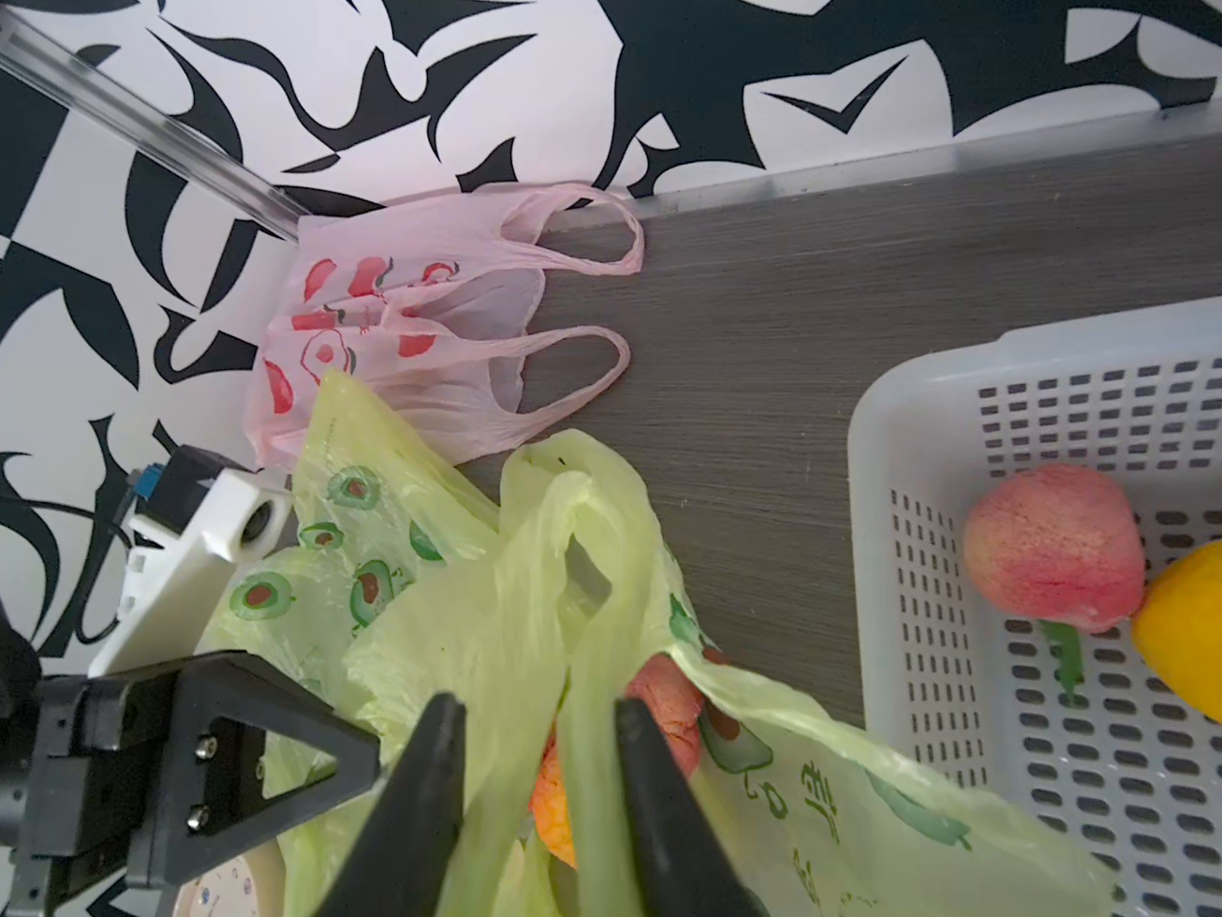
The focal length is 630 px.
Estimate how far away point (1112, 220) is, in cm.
34.0
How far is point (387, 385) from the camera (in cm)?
59.4
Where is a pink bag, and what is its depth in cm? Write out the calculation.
Pixel: (416, 285)
Edge pixels: (441, 196), (447, 458)
Apparent size = sqrt((447 - 441)**2 + (458 - 196)**2) = 262 px
Actual size ~ 22.8 cm
Depth = focal length * actual size / apparent size = 630 * 22.8 / 262 = 54.8 cm
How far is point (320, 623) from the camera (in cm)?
54.5
